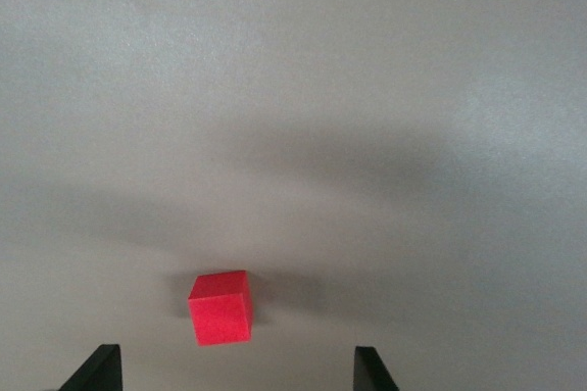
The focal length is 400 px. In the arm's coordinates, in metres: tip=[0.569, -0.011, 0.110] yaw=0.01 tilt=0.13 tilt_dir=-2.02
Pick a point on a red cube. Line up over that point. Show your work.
Red cube: pixel (221, 298)
Where the gripper would land: (257, 281)
Offset right in the image ~ -0.019 m
Offset up in the image ~ 0.001 m
Image right, in the arm's axes = (cos(yaw), sin(yaw)) = (cos(0.01), sin(0.01)) = (1.000, 0.010)
Image up, in the arm's axes = (-sin(yaw), cos(yaw)) = (-0.010, 1.000)
Move = offset right * image right + offset up * image up = -0.019 * (1.000, 0.010) + 0.001 * (-0.010, 1.000) = (-0.019, 0.001) m
New position = tip + move = (0.569, -0.011) + (-0.019, 0.001) = (0.550, -0.010) m
Distance to move = sqrt((-0.019)**2 + 0.001**2) = 0.019 m
Lined up before moving (within 0.02 m)? 0.019 < 0.02, so yes
